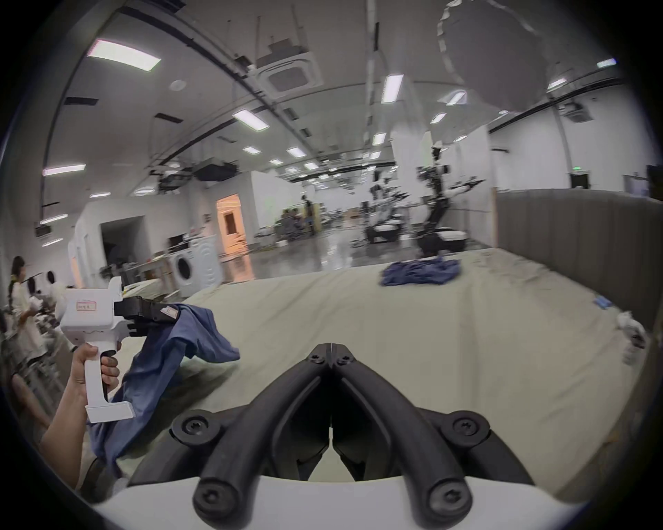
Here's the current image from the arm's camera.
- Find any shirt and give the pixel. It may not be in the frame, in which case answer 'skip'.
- (x=168, y=359)
